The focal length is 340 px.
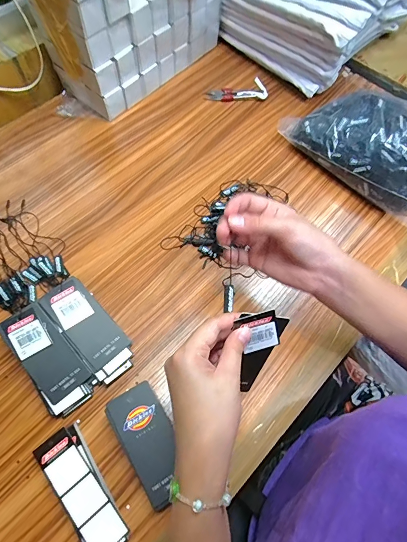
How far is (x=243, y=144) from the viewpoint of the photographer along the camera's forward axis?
1.819 ft

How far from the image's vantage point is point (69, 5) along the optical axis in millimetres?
409

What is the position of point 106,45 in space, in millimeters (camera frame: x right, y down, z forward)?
(-136, -315, 470)

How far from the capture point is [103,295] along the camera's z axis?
43.0cm

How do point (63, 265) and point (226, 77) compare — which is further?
point (226, 77)

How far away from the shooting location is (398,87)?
60.8cm

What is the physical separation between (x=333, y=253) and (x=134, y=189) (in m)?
0.312

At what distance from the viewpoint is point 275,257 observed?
330 millimetres

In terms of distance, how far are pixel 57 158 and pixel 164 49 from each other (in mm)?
249

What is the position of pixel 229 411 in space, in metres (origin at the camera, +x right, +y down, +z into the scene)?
(0.019, 0.106, 0.253)

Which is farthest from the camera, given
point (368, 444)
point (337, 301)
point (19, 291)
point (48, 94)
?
point (48, 94)

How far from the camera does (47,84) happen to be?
0.575 meters

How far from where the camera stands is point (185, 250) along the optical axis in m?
0.463

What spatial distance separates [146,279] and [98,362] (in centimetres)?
11.9

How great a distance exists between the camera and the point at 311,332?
420 millimetres

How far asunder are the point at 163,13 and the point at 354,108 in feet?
1.050

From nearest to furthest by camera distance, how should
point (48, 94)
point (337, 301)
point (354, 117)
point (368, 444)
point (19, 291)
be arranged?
point (368, 444) < point (337, 301) < point (19, 291) < point (354, 117) < point (48, 94)

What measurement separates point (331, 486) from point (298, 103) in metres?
0.574

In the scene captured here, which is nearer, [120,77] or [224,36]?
[120,77]

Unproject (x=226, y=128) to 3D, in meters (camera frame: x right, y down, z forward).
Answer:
(0.038, -0.237, 0.559)

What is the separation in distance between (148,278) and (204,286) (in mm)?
75

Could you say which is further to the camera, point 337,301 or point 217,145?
point 217,145

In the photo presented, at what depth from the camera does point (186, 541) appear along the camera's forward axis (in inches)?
9.08
